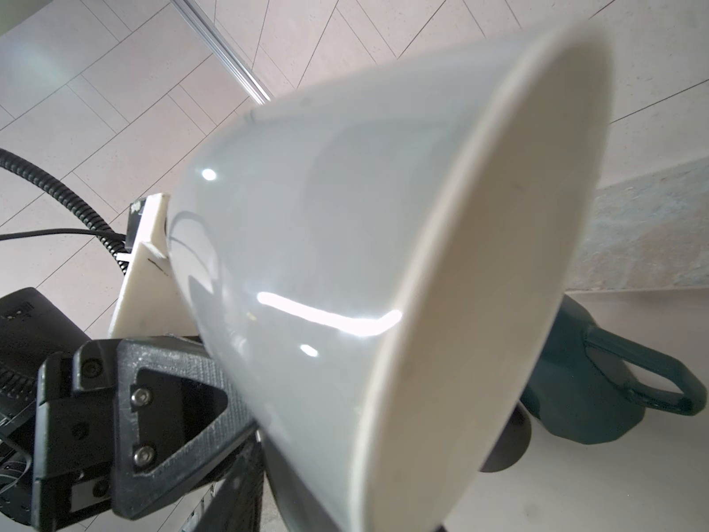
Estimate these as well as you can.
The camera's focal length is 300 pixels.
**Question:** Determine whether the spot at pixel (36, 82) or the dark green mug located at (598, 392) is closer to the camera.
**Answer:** Pretty sure it's the dark green mug located at (598, 392).

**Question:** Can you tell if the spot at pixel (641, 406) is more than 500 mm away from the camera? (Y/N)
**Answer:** N

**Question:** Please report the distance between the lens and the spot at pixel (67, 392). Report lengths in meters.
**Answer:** It's 0.123 m away.

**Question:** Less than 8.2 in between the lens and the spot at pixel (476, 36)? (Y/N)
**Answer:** N

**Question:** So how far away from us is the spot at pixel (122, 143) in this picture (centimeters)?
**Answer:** That's 66.2 cm.

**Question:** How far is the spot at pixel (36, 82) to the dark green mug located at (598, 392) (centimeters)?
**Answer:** They're about 106.2 cm apart.

